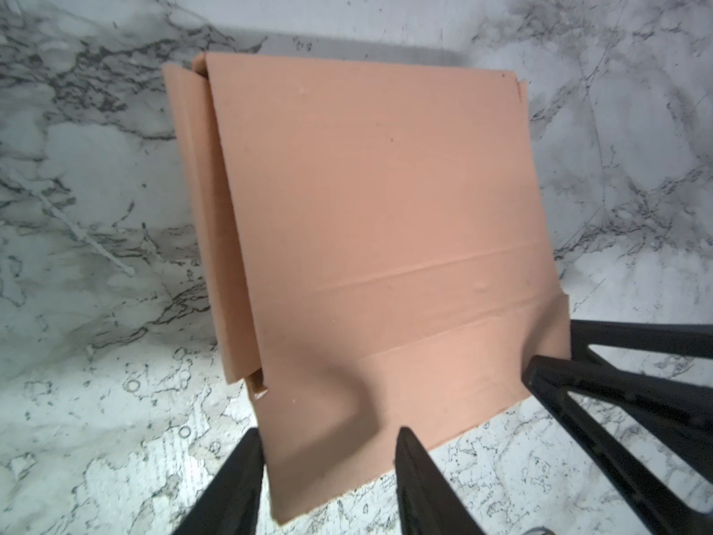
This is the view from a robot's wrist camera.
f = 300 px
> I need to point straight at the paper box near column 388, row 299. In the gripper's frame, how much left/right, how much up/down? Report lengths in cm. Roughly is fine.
Right: 2 cm, then up: 3 cm
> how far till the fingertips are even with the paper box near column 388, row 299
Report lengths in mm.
Around 31 mm
